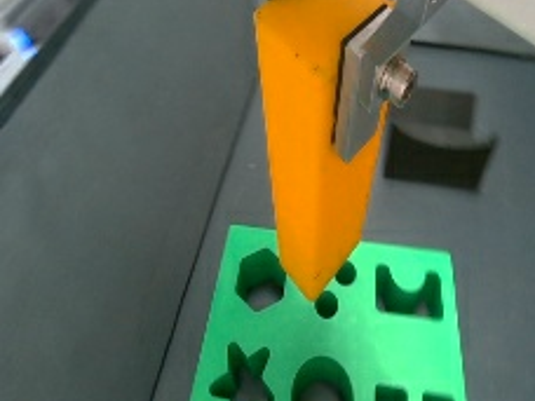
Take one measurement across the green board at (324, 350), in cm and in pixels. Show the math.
Actual size ~ 22.8 cm
Opposite edges: (202, 350), (458, 350)
Size in pixels = 458 - 202 = 256 px
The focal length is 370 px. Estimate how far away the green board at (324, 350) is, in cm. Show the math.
Depth = focal length * actual size / size in pixels = 370 * 22.8 / 256 = 33.0 cm
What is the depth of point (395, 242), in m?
0.435
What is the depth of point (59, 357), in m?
0.310
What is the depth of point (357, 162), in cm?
16.6
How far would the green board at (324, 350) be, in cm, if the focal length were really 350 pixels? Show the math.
Depth = focal length * actual size / size in pixels = 350 * 22.8 / 256 = 31.2 cm
